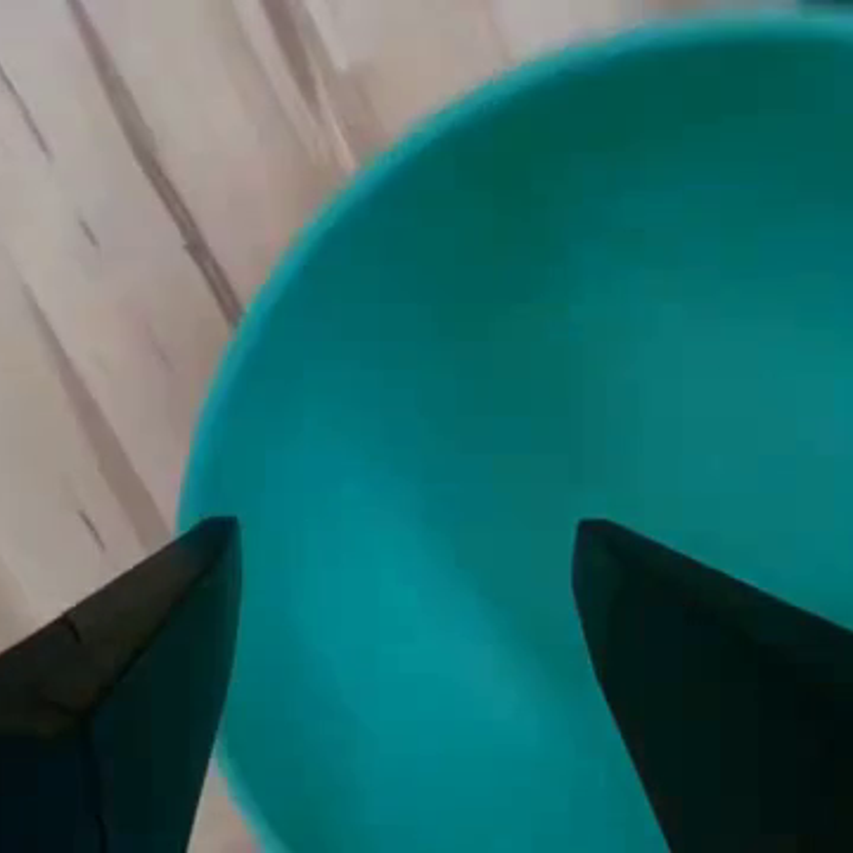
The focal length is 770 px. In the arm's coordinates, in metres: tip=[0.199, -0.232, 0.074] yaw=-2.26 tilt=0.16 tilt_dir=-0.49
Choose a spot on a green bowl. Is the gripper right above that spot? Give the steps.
Green bowl: at (629, 370)
Spot straight below the gripper: (391, 435)
Offset right in the picture ~ 0.056 m
Offset up in the picture ~ 0.017 m
Picture right, in the arm's axes = (cos(yaw), sin(yaw)) = (cos(-2.26), sin(-2.26)) = (-0.636, -0.772)
Picture up, in the arm's axes = (-sin(yaw), cos(yaw)) = (0.772, -0.636)
Move = offset right * picture right + offset up * picture up = 0.056 * (-0.636, -0.772) + 0.017 * (0.772, -0.636) = (-0.022, -0.054) m
New position = tip + move = (0.199, -0.232) + (-0.022, -0.054) = (0.177, -0.286) m
Length of the move = sqrt((-0.022)**2 + (-0.054)**2) = 0.058 m
Lined up (within 0.02 m)? 0.058 >= 0.02, so no
